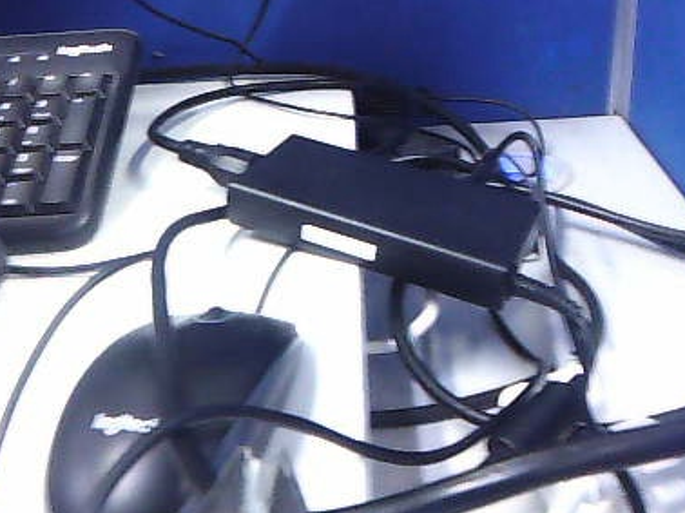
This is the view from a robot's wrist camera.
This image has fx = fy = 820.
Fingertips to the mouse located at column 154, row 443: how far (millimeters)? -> That's about 126 millimeters.
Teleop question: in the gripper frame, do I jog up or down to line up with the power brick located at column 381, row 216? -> Shift down.
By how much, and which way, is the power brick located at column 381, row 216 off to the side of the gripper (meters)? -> From here, 0.023 meters right.
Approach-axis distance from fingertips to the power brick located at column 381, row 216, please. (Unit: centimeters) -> I'd say 21.9 centimeters.
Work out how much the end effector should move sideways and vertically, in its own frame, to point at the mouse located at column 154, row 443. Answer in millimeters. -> Move the gripper 39 millimeters left and 93 millimeters down.
